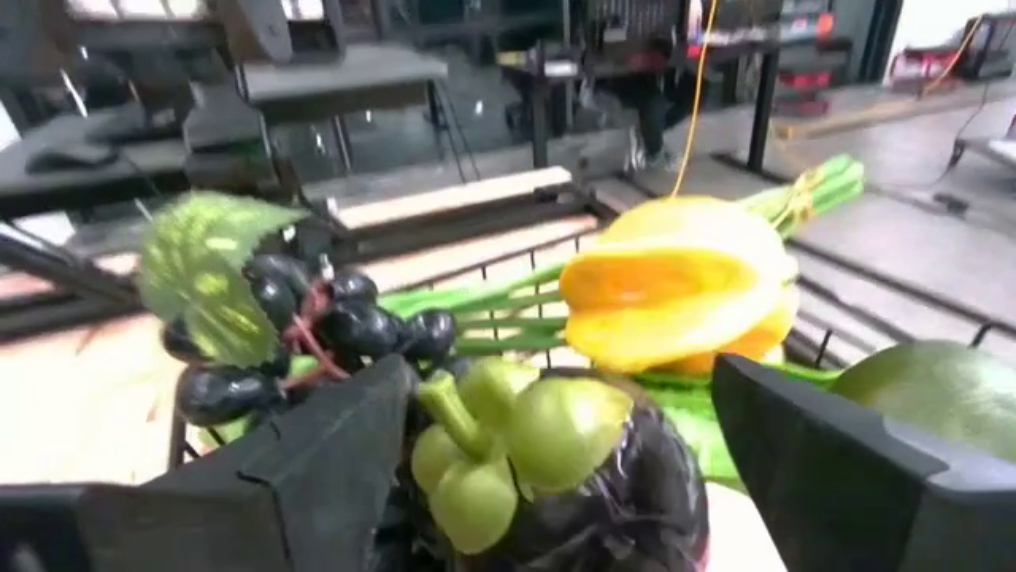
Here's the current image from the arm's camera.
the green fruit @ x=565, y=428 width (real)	0.02 meters
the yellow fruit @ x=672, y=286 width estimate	0.09 meters
